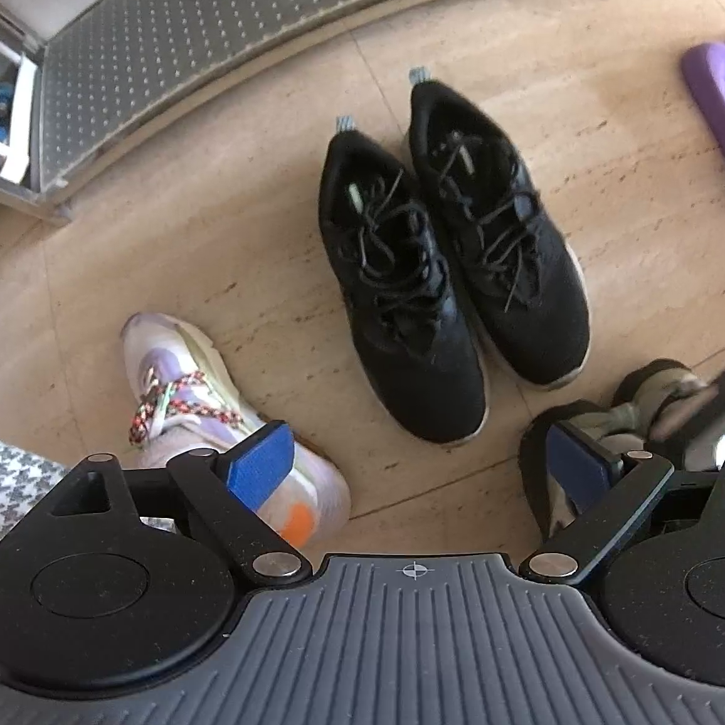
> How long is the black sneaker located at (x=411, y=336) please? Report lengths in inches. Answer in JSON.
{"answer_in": 9.8}
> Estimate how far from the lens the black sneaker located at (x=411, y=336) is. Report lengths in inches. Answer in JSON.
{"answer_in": 13.2}
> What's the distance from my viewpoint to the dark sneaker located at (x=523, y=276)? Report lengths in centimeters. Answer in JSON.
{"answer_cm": 33.6}
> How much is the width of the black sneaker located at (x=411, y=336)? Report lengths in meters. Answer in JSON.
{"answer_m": 0.078}
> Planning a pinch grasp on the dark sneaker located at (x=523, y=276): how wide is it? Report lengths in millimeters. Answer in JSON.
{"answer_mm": 78}
